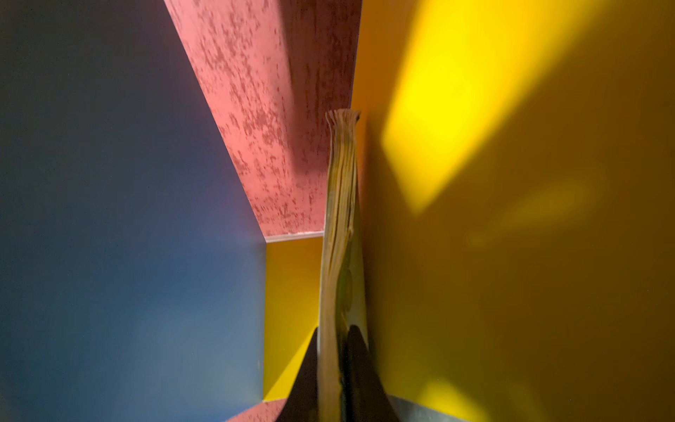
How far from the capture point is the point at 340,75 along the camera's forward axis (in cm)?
29.5

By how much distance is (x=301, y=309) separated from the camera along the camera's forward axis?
34.1 centimetres

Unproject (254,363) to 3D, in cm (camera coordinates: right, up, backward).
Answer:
(-9.1, -17.0, -27.2)

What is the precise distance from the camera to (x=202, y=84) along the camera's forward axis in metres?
0.275

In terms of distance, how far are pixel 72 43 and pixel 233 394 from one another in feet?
0.811

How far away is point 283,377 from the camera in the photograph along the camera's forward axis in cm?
30.0

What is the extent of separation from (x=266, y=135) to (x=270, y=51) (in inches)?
4.79

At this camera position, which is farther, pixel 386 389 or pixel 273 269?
pixel 273 269

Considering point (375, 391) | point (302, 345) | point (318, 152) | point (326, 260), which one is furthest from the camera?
point (318, 152)

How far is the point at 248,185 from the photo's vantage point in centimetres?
46.4

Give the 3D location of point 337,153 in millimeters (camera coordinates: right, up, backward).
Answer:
(2, 24, -114)

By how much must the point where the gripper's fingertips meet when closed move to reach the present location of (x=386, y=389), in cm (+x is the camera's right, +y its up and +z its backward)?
(3.0, -4.5, -3.6)

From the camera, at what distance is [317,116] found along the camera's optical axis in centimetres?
34.5

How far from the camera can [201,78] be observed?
269mm

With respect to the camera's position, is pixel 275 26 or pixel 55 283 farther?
pixel 275 26

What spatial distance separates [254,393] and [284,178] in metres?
0.315

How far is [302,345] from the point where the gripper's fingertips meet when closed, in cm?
26.1

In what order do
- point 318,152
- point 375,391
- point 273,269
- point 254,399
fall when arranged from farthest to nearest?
point 318,152, point 273,269, point 254,399, point 375,391

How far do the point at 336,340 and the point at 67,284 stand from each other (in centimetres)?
9.0

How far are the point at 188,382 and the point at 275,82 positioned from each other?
28.1 cm

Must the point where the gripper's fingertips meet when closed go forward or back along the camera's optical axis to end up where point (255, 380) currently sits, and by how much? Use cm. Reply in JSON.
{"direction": "forward", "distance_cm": 17.6}

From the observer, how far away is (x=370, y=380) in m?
0.066

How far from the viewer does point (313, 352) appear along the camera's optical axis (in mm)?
77

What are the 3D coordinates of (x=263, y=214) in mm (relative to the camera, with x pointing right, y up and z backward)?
(-172, -21, -579)

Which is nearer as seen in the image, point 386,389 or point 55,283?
point 55,283

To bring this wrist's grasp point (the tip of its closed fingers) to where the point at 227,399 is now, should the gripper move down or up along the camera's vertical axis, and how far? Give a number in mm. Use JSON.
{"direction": "down", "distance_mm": 102}
